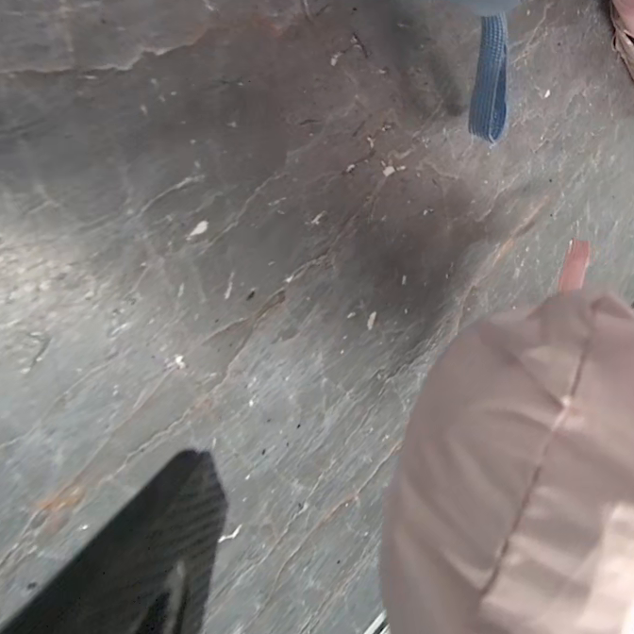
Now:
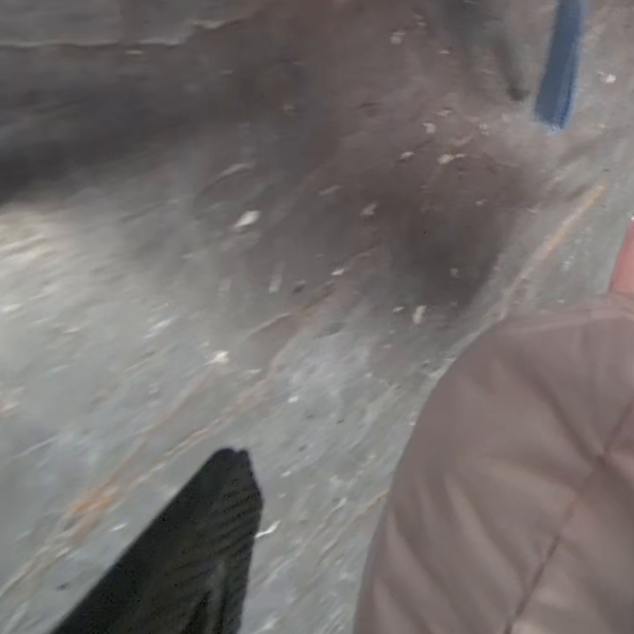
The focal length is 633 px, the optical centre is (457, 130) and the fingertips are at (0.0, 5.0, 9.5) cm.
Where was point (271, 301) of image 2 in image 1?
[226, 307]
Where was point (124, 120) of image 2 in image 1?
[80, 138]
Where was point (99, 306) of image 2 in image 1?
[61, 310]
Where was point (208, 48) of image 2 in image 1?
[157, 72]
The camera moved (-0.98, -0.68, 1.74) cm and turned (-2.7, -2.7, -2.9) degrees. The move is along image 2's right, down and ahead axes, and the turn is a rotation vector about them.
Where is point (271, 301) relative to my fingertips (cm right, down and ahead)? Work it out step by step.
Match in image 1: (226, 307)
Lens distortion: small
Corrected for the turn = (226, 307) rotated by (2.7, 2.7, 2.9) degrees = (254, 262)
Disparity in y = 262 − 301 = -39 px
Pixels from centre = 262 − 130 = 132 px
Depth = (focal length × move down − pixels from centre × move ahead) ÷ disparity = (633 × (-0.68) − 132 × 1.74) ÷ (-39) = (-430.44 − 229.68) ÷ (-39) = -660.12 ÷ (-39) = 16.9 cm
Right of the camera ≈ -5.0 cm
Down from the camera ≈ 4.3 cm
From the fingertips = (right, down, depth) − fingertips = (-5.0, 4.3, 16.9) − (0.0, 5.0, 9.5) = (-5.0, -0.7, 7.4) cm
Between the fingers? no
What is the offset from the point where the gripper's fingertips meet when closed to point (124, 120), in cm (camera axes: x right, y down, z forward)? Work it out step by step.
Match in image 1: (80, 138)
Lens distortion: small
Corrected for the turn = (80, 138) rotated by (2.7, 2.7, 2.9) degrees = (120, 90)
Disparity in y = 90 − 120 = -30 px
Pixels from centre = 90 − 130 = -40 px
Depth = (focal length × move down − pixels from centre × move ahead) ÷ disparity = (633 × (-0.68) − (-40) × 1.74) ÷ (-30) = (-430.44 − (-69.6)) ÷ (-30) = -360.84 ÷ (-30) = 12.0 cm
Right of the camera = (x − centre x) × depth ÷ focal length = (124 − 457) × 12.0 ÷ 633 = -6.3 cm
Down from the camera = (y − centre y) × depth ÷ focal length = (120 − 130) × 12.0 ÷ 633 = -0.2 cm
From the fingertips = (right, down, depth) − fingertips = (-6.3, -0.2, 12.0) − (0.0, 5.0, 9.5) = (-6.3, -5.2, 2.5) cm
Between the fingers? no
